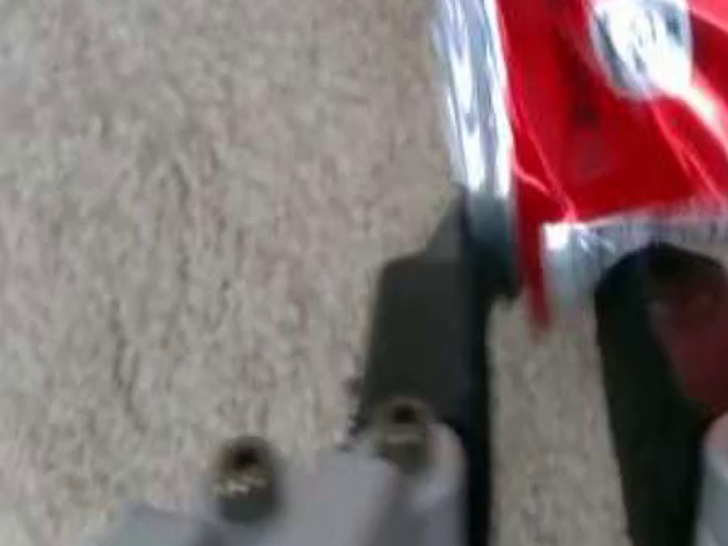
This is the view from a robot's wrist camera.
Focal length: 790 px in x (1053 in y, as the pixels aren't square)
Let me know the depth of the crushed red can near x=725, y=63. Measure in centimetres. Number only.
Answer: 9.5
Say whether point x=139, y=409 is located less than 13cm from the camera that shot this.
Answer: no
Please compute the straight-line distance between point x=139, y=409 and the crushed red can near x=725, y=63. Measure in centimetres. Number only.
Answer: 14.6
